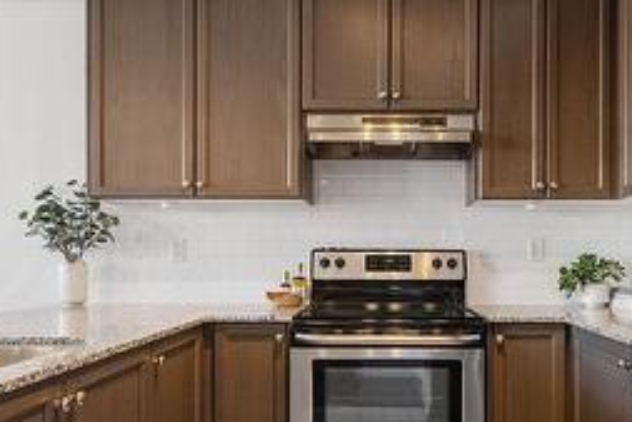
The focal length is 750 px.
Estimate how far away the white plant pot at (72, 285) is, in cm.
325.6
